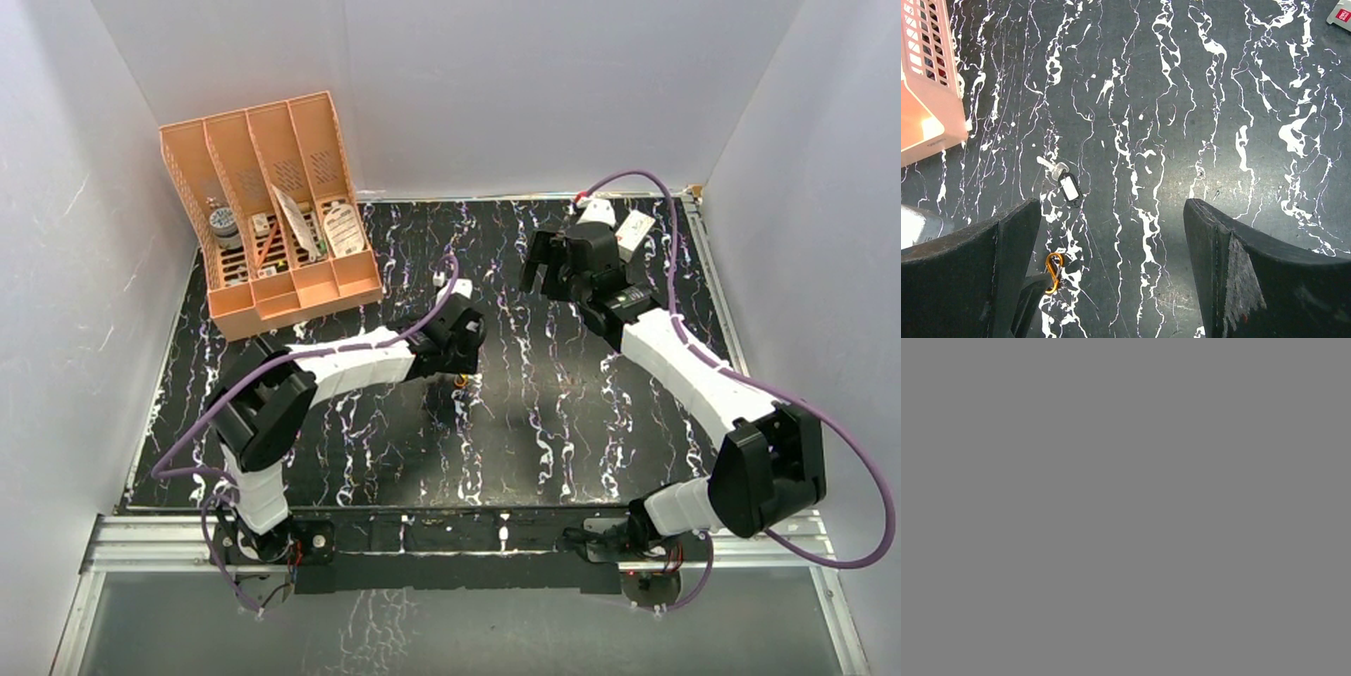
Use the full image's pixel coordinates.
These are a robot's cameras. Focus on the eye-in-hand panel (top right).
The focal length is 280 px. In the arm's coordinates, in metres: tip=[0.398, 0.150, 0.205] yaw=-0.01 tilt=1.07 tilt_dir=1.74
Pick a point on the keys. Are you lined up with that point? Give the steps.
Keys: pixel (1064, 182)
Where the gripper would land if lowered straight down: (1164, 210)
Error right in the picture ≈ -0.128 m
Error up in the picture ≈ 0.038 m
Picture right, in the arm's axes = (cos(yaw), sin(yaw)) = (cos(-0.01), sin(-0.01)) = (1.000, -0.010)
Picture up, in the arm's axes = (-sin(yaw), cos(yaw)) = (0.010, 1.000)
Move = error right × picture right + error up × picture up = -0.128 × (1.000, -0.010) + 0.038 × (0.010, 1.000) = (-0.128, 0.039) m
Target = tip + move = (0.398, 0.150) + (-0.128, 0.039) = (0.270, 0.189) m
Distance to move = √((-0.128)² + 0.039²) = 0.134 m
Lined up (within 0.02 m)? 0.134 ≥ 0.02, so no
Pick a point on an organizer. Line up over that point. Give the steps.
Organizer: pixel (926, 84)
Where the gripper would land if lowered straight down: (1164, 210)
Error right in the picture ≈ -0.309 m
Error up in the picture ≈ 0.170 m
Picture right, in the arm's axes = (cos(yaw), sin(yaw)) = (cos(-0.01), sin(-0.01)) = (1.000, -0.010)
Picture up, in the arm's axes = (-sin(yaw), cos(yaw)) = (0.010, 1.000)
Move = error right × picture right + error up × picture up = -0.309 × (1.000, -0.010) + 0.170 × (0.010, 1.000) = (-0.307, 0.173) m
Target = tip + move = (0.398, 0.150) + (-0.307, 0.173) = (0.091, 0.323) m
Distance to move = √((-0.307)² + 0.173²) = 0.352 m
Lined up before moving (within 0.02 m)? 0.352 ≥ 0.02, so no
